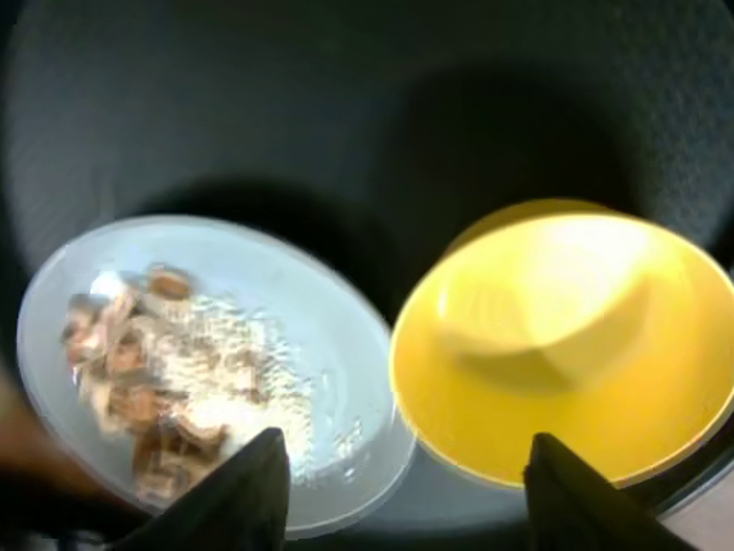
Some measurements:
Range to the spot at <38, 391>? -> Maybe 0.251 m.
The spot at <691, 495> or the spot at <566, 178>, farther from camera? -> The spot at <691, 495>, it's more distant.
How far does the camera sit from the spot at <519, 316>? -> Estimated at 0.211 m.
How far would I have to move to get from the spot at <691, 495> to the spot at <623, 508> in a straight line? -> It comes to 0.219 m.
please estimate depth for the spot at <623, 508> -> About 0.062 m.
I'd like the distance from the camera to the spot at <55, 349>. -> The depth is 0.247 m.
